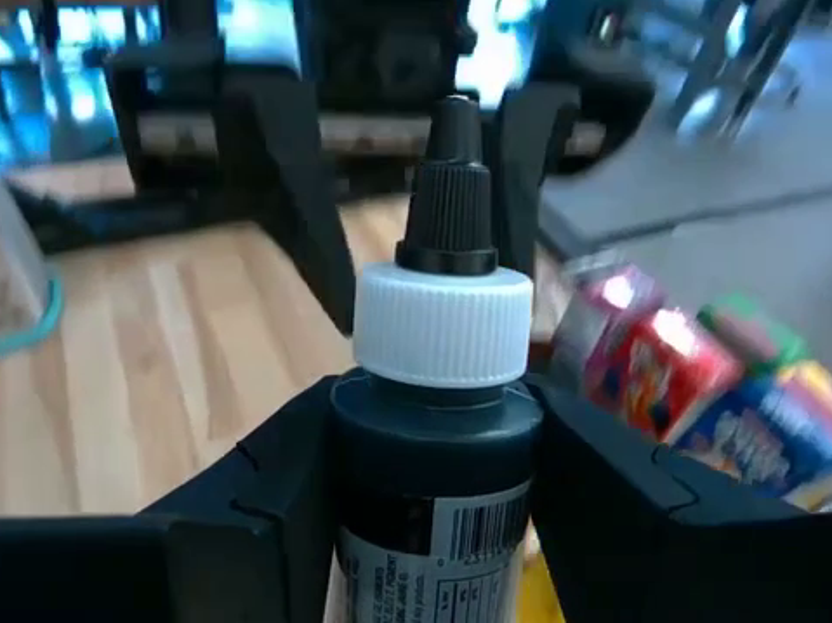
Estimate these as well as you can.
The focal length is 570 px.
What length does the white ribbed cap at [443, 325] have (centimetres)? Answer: around 2.7cm
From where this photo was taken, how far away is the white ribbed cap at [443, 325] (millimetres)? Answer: around 81mm
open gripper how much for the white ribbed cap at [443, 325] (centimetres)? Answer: around 1.6cm
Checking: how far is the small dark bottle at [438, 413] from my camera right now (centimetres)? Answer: around 8.4cm
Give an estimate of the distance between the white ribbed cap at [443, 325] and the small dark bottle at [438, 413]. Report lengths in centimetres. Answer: around 1.3cm
